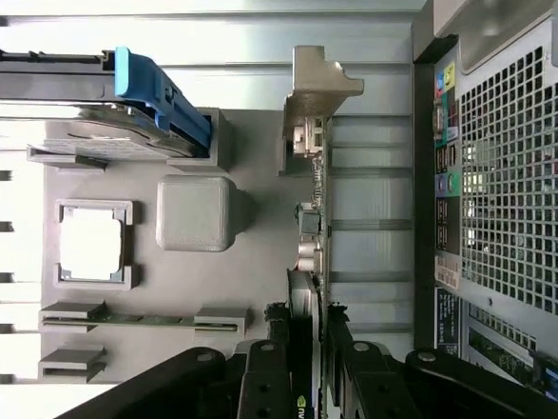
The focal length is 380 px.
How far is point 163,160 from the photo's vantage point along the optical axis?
0.278m

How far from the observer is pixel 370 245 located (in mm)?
281

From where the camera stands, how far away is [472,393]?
85 millimetres

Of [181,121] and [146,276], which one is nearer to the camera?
[181,121]

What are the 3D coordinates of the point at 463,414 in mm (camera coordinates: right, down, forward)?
(45, 50, 89)

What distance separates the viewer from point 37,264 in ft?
0.958

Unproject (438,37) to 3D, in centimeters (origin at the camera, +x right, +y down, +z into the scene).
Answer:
(9.7, -10.4, 22.4)

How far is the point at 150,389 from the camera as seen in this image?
0.085 metres

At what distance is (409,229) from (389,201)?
1.02 inches

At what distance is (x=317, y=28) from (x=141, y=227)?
19.9cm

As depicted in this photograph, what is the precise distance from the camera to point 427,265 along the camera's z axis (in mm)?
264

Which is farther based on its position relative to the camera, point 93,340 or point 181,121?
point 93,340

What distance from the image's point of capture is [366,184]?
280 mm

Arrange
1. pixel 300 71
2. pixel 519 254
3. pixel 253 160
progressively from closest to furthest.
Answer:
1. pixel 300 71
2. pixel 519 254
3. pixel 253 160

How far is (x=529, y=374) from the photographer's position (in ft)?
0.523

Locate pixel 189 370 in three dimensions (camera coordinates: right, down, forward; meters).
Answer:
(-0.022, 0.040, 0.093)

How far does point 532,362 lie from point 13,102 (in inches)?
9.07

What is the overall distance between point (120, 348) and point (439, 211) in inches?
9.96

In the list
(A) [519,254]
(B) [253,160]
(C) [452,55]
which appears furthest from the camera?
(B) [253,160]

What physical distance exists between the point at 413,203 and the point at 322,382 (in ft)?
0.561

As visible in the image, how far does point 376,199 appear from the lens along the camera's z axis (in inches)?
11.02

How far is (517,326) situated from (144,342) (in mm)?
243

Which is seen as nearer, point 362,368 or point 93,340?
point 362,368
